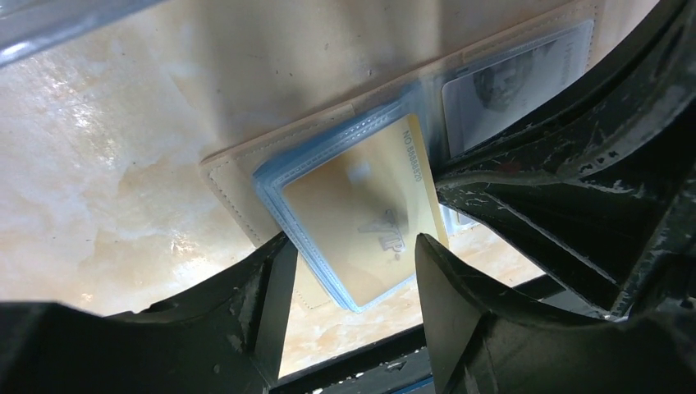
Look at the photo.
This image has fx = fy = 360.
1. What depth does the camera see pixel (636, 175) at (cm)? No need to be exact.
7 cm
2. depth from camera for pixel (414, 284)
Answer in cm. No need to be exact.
22 cm
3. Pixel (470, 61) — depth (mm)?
131 mm
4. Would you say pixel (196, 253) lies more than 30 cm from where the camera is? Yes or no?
no
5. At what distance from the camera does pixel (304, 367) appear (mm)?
241 mm
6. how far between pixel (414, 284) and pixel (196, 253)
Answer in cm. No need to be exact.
13 cm
